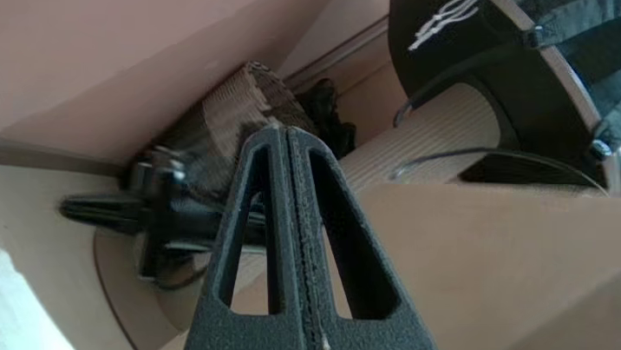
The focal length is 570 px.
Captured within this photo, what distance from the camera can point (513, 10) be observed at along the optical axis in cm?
72.0

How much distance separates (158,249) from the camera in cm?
49.0

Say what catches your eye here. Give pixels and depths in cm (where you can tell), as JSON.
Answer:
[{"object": "ribbed roll", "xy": [427, 136]}, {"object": "dark backpack", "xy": [591, 25], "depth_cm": 72.2}]

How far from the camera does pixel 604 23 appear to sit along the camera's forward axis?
73.8 centimetres

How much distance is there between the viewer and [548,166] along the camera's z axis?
777 mm
